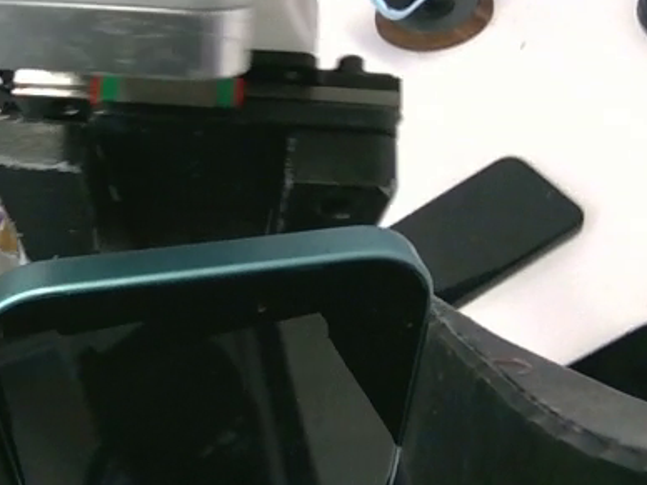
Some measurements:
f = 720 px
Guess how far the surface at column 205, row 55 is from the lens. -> About 0.089 meters.
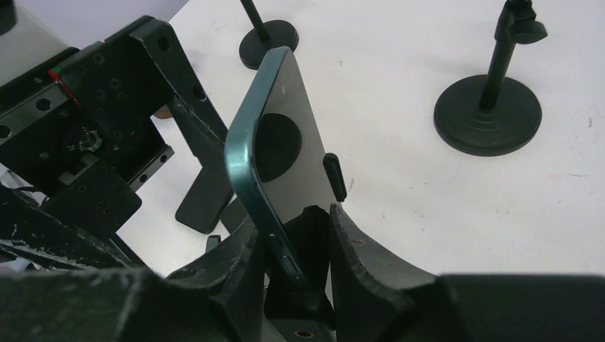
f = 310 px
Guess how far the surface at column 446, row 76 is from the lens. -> About 0.411 meters.
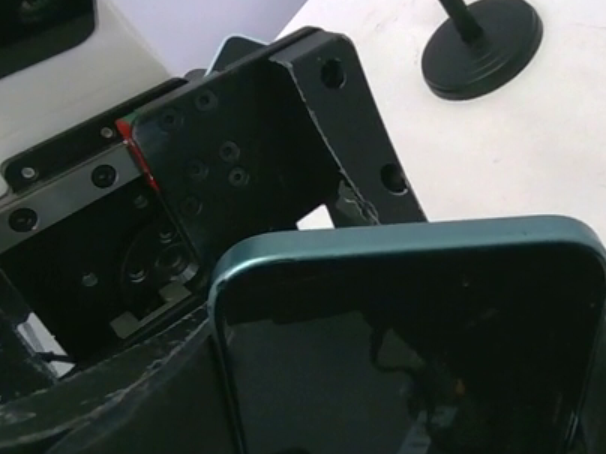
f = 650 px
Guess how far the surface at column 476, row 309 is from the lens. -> About 0.109 meters.
